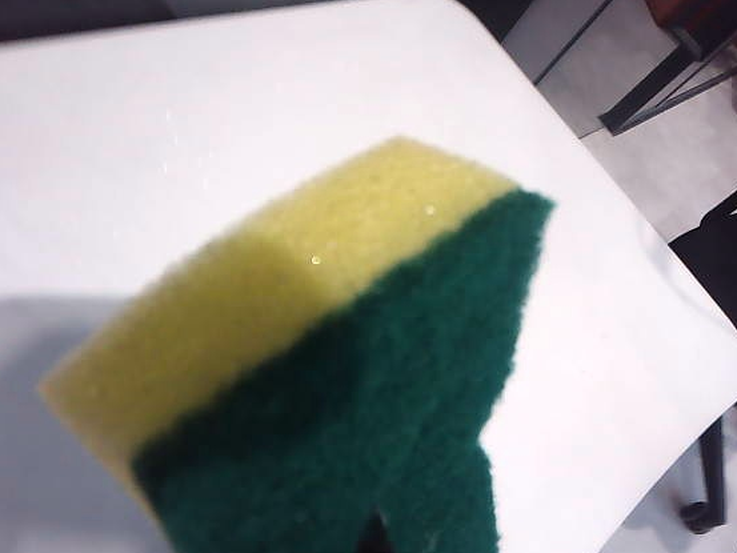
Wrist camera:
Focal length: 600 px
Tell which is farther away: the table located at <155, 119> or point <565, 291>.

point <565, 291>

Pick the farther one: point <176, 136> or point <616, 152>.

point <616, 152>

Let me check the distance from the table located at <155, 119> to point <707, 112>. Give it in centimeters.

256.9 centimetres

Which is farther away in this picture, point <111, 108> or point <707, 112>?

point <707, 112>

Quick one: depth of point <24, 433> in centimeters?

26.1 centimetres

